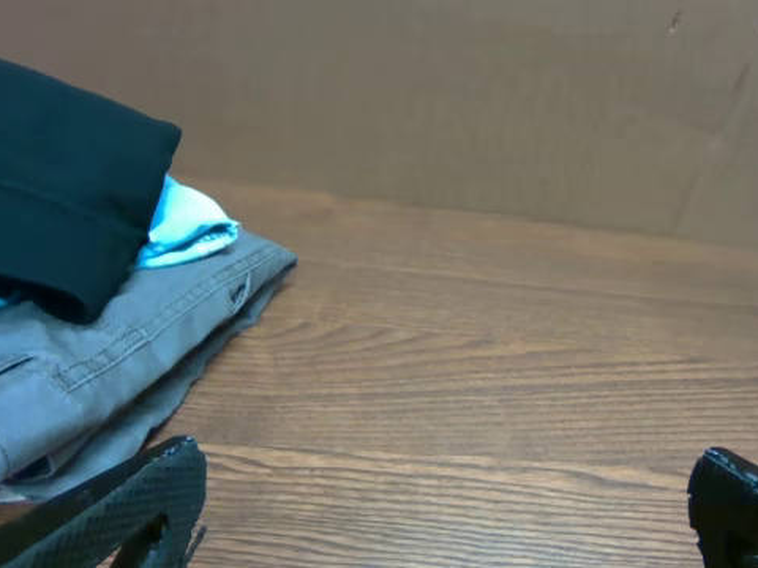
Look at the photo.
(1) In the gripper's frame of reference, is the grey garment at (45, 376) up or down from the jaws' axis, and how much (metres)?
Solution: 0.056 m down
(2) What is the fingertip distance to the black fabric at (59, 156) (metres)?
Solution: 0.307 m
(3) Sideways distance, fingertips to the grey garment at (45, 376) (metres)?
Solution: 0.171 m to the left
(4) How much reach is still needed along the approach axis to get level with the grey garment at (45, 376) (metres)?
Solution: 0.104 m
